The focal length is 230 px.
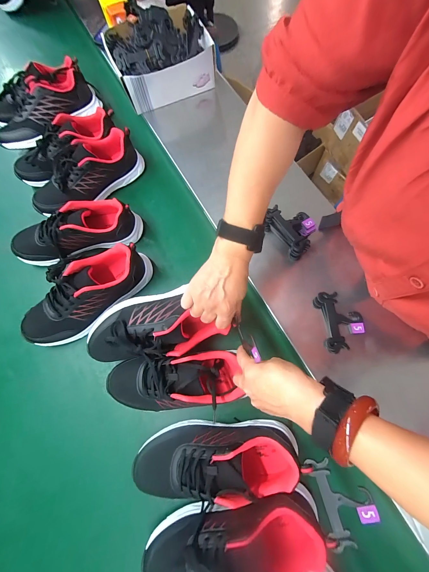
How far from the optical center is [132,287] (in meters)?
0.459

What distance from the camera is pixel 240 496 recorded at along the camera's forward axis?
1.031 feet

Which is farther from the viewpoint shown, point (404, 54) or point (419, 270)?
point (419, 270)

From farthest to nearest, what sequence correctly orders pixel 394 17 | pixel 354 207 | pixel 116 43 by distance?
1. pixel 116 43
2. pixel 354 207
3. pixel 394 17

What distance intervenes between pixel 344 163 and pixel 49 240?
1.176m

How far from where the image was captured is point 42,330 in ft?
1.403

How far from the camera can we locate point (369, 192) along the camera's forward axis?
22.1 cm

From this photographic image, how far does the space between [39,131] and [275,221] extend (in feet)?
1.952

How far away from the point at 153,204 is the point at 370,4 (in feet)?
1.553

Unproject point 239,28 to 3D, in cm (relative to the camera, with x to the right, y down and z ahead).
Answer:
(21.7, -215.9, 196.0)

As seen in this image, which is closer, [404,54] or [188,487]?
[404,54]

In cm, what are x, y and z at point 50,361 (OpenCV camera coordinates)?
(-32.1, 14.8, 46.7)

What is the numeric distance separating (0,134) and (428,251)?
0.834 metres

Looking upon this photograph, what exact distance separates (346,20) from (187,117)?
54.2 cm

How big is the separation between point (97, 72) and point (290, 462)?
3.285 ft

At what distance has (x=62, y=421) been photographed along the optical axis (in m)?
0.455

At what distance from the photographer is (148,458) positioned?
14.27 inches

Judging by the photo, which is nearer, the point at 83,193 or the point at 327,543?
the point at 327,543

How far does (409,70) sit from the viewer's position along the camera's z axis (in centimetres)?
16.9

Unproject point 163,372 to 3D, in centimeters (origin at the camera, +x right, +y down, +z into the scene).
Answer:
(-8.0, 13.7, 37.2)

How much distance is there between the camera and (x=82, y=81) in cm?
59.8

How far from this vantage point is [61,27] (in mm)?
874

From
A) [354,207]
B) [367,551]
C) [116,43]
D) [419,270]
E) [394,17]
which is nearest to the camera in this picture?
[394,17]
